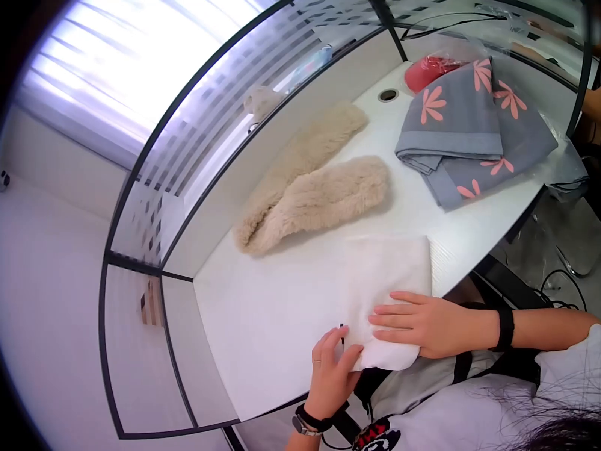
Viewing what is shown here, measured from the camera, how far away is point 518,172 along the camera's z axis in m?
0.239

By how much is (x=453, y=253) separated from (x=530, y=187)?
0.182 meters

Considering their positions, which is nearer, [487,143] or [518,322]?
[518,322]

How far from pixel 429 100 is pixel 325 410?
1.934 feet

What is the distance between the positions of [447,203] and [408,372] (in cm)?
32.5

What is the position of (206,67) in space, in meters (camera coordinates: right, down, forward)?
(-0.204, -0.317, 0.359)

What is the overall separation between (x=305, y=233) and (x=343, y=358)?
0.256 meters

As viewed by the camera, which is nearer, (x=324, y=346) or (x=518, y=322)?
(x=518, y=322)

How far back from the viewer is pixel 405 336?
0.268m

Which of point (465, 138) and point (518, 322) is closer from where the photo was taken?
point (518, 322)

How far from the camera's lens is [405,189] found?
38.4 cm

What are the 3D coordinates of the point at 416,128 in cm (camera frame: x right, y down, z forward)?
(20.7, -18.5, 36.3)

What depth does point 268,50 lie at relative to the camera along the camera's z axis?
2.238 meters

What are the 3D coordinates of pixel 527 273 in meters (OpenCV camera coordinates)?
(0.976, 0.193, 0.621)

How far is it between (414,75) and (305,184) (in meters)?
0.354

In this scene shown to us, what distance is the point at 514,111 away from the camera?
0.232m

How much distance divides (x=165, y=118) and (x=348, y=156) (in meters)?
0.409

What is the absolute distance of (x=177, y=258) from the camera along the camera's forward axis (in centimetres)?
83.5

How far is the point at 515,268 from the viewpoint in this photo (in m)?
0.711

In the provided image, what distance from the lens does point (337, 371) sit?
30.3cm

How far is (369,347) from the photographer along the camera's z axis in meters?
0.304
